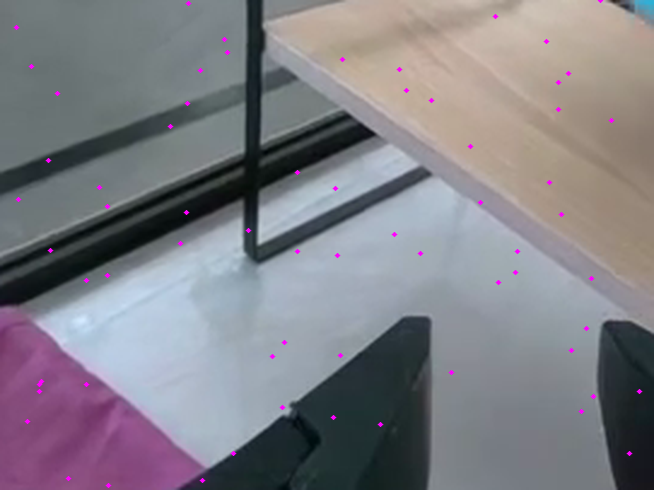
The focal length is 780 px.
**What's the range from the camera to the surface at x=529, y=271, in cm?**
48.4cm

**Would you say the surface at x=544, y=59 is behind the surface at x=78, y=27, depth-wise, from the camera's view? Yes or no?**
no

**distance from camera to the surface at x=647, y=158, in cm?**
31.4cm

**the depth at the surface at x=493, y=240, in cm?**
50.2cm

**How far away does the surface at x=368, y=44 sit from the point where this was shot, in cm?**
36.1cm

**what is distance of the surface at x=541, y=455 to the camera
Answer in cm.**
38.7cm

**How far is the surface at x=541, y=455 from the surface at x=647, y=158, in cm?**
16.2cm

